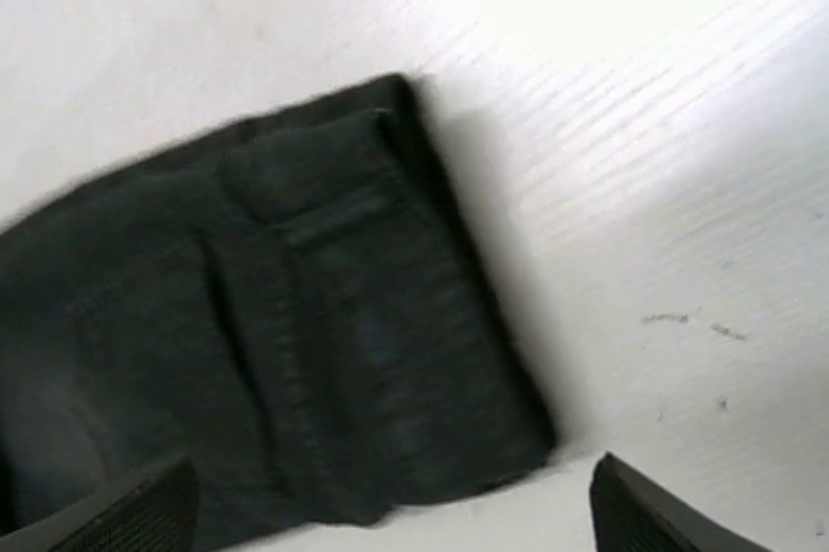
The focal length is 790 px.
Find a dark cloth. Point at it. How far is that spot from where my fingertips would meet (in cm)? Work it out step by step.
Where the fingertips would meet: at (387, 461), depth ≈ 14.9 cm
Dark cloth: at (257, 300), depth ≈ 32.0 cm
Ahead = object depth - fingertip depth = 32.0 - 14.9 = 17.1 cm
Right of the fingertips ≈ -6.0 cm
Down from the fingertips ≈ -4.6 cm
Distance = √(ahead² + right² + down²) = √(17.1² + (-6.0)² + (-4.6)²) = 18.7 cm
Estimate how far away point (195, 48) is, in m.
0.320
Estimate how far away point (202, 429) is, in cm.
36.1
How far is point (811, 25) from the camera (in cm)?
22.1
